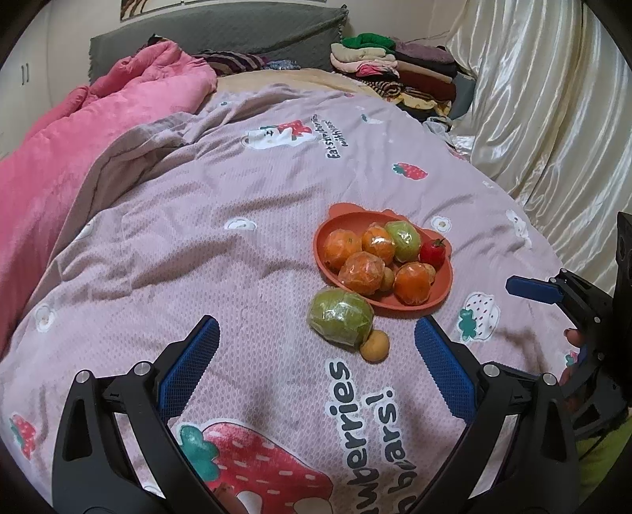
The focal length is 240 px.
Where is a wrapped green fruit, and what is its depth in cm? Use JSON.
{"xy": [341, 316], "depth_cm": 18.1}
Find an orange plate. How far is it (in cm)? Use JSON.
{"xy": [439, 301], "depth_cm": 21.1}
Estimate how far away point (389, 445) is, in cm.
14.0
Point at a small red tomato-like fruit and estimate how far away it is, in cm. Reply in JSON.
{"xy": [433, 253], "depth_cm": 24.4}
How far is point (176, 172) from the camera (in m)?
0.316
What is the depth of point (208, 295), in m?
0.207
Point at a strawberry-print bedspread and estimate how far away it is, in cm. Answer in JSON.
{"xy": [237, 277], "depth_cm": 22.7}
